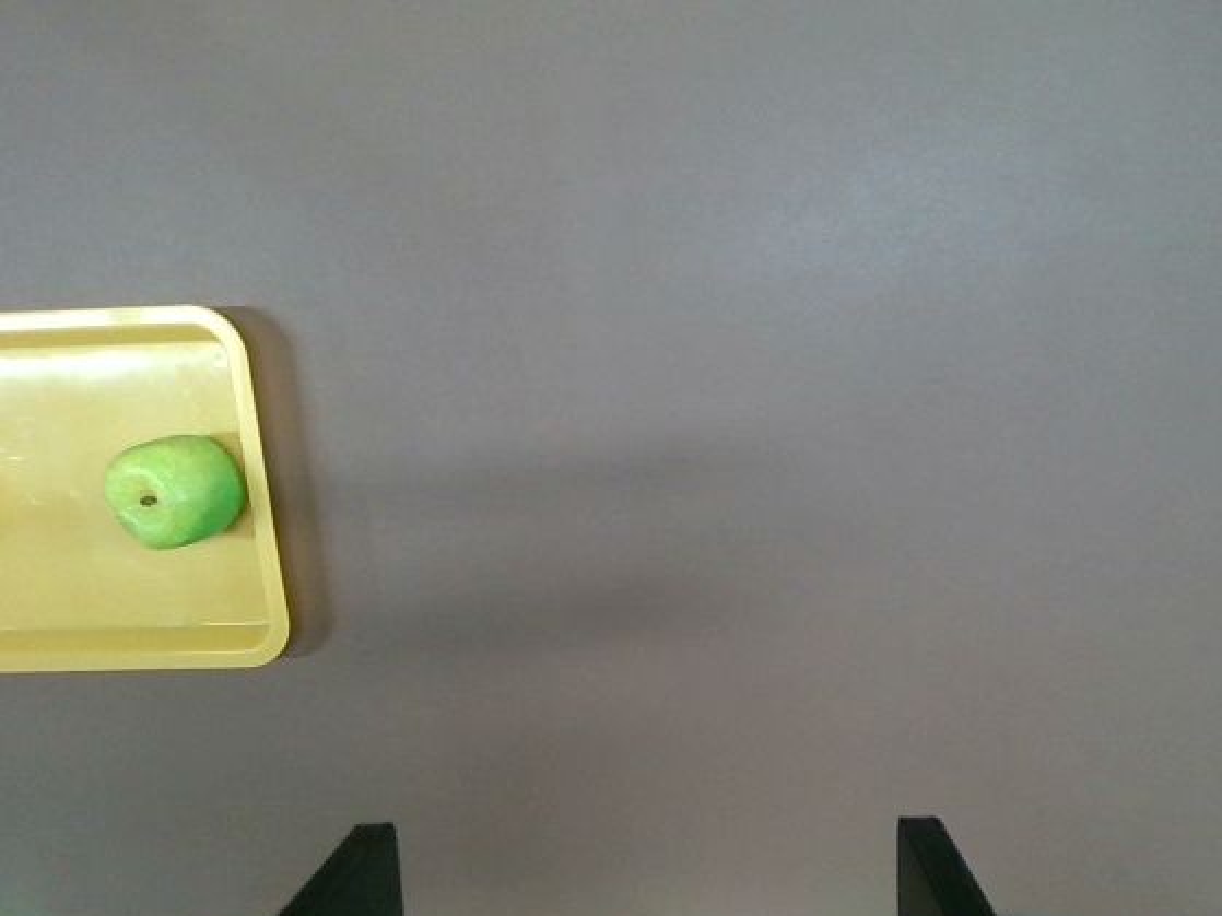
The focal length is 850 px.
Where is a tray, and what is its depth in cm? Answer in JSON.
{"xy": [88, 593], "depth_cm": 64.9}
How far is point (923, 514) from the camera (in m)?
0.607
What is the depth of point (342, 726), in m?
0.674
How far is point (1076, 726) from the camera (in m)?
0.641
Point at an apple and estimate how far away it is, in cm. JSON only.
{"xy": [175, 492], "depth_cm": 55.3}
